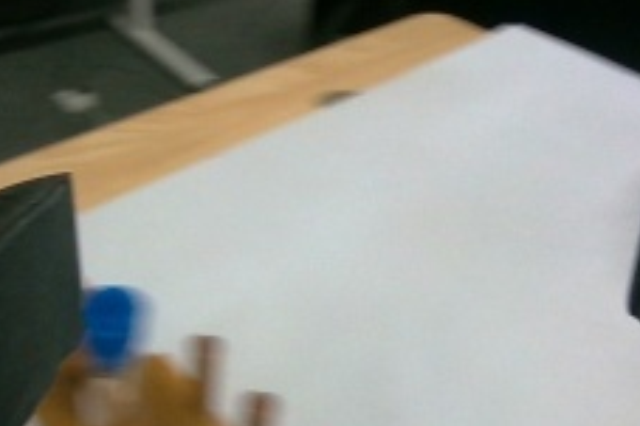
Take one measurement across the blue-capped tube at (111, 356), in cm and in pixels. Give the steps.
Physical span ≈ 1.2 cm
Opposite edges: (86, 354), (134, 359)
Span in pixels = √((134 - 86)² + (359 - 354)²) = 48 px
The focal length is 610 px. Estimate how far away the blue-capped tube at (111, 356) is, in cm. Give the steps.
Distance = focal length × physical span / span in pixels = 610 × 1.2 / 48 = 15.2 cm
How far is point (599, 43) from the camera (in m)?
1.073
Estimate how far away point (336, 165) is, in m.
0.421
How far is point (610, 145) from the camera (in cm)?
47.9
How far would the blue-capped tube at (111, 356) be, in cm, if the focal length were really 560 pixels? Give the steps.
Distance = focal length × physical span / span in pixels = 560 × 1.2 / 48 = 14.0 cm
